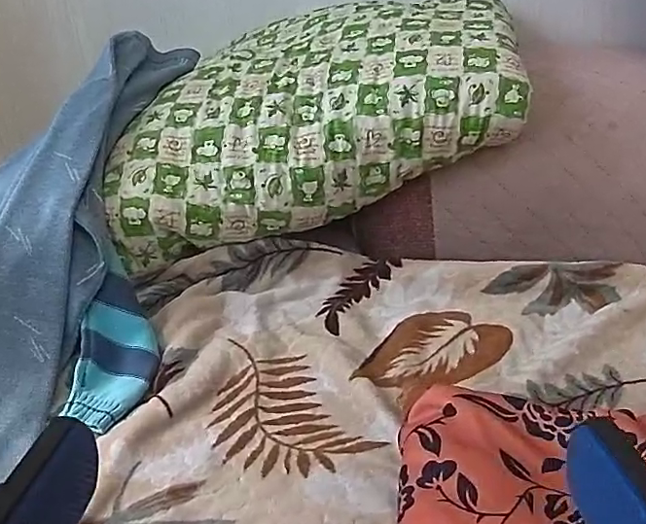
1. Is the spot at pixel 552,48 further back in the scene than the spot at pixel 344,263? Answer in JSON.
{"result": true}
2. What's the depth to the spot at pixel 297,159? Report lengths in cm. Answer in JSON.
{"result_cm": 63.1}
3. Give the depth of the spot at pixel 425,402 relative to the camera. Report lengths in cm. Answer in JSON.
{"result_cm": 43.8}
